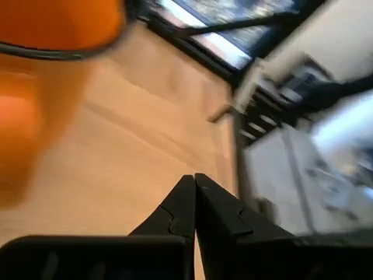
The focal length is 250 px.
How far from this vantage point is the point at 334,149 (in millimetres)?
2453

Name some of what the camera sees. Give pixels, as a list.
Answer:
- orange mug [5, 85]

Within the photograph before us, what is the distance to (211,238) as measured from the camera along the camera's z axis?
0.069 metres

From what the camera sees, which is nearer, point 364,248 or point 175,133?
point 364,248

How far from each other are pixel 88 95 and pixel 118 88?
37mm

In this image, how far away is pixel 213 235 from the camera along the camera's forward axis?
0.068 meters

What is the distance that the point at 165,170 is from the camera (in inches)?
8.48

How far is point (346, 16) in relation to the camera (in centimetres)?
228.9

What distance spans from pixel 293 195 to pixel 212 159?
209.3 cm

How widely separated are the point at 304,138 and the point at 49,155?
10.072 ft

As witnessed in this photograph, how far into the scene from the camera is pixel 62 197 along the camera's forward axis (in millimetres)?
147

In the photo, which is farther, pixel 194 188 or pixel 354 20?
pixel 354 20

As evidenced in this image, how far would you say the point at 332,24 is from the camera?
2364 mm

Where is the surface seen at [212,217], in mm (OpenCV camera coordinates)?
(7, 22, 71)

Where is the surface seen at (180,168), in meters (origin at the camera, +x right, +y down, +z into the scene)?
(-0.006, 0.026, 0.225)

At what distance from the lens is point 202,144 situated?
0.874 ft

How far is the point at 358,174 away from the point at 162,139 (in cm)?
259.5

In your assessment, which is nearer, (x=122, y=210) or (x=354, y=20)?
(x=122, y=210)
